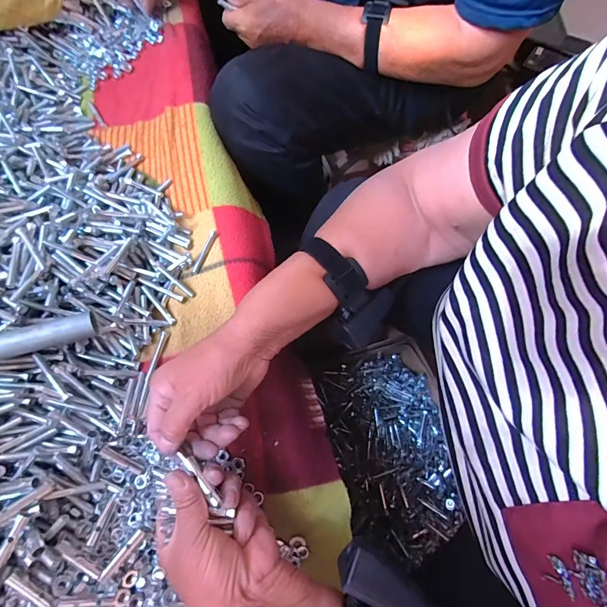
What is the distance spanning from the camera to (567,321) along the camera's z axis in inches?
9.20

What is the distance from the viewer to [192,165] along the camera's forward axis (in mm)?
476

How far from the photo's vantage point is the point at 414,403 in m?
0.66

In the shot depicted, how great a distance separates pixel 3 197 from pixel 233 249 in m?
0.28

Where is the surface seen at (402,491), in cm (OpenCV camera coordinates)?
(17.7, 33.6, 61.7)

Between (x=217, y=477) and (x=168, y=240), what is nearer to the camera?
(x=217, y=477)

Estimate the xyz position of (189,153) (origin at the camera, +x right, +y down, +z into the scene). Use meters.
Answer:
(-0.160, -0.210, 0.483)

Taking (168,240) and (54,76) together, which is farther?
(54,76)

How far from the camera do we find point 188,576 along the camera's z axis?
9.43 inches

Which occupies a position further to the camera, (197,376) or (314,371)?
(314,371)

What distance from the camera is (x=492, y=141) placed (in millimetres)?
253

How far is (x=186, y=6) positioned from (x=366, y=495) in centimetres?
91.6

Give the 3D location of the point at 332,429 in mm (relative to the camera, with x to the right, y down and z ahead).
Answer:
(54, 235, 644)

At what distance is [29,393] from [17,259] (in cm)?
13.5

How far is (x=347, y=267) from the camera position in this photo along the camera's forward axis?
12.47 inches

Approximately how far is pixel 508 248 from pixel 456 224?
0.07m

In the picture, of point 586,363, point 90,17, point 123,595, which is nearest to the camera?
point 586,363

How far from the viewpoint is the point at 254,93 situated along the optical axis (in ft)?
1.49

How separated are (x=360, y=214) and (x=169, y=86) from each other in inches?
16.61

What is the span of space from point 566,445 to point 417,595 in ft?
0.50

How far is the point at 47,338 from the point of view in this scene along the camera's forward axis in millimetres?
324

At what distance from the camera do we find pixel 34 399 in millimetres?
341

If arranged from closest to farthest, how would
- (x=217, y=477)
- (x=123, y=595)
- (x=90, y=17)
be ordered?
(x=217, y=477)
(x=123, y=595)
(x=90, y=17)
